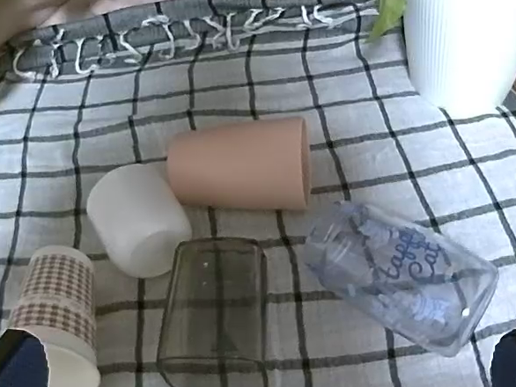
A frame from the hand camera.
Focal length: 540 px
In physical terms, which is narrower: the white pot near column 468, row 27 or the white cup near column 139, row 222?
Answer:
white cup
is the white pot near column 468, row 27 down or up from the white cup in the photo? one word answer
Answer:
up
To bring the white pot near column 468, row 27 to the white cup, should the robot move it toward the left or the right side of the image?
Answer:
left
